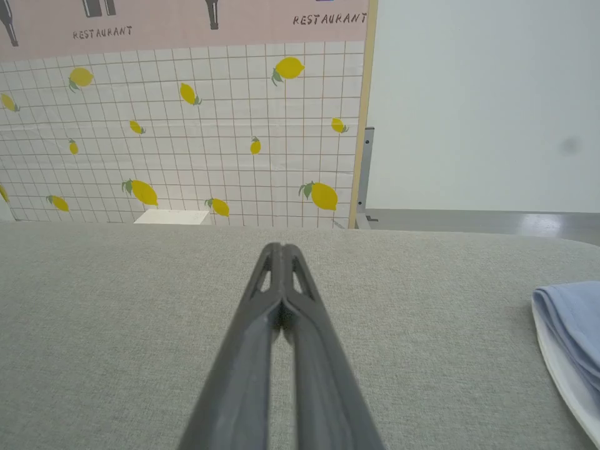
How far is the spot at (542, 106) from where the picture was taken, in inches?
Looks like 37.6 in.
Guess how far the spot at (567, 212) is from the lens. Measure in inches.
Approximately 43.8 in.
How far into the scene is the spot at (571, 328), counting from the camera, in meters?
Looks like 0.260 m.
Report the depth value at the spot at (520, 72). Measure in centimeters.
Around 91.7 cm.
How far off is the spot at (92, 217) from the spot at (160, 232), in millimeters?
Looks like 774 mm.
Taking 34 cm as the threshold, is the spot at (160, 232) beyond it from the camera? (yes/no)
yes
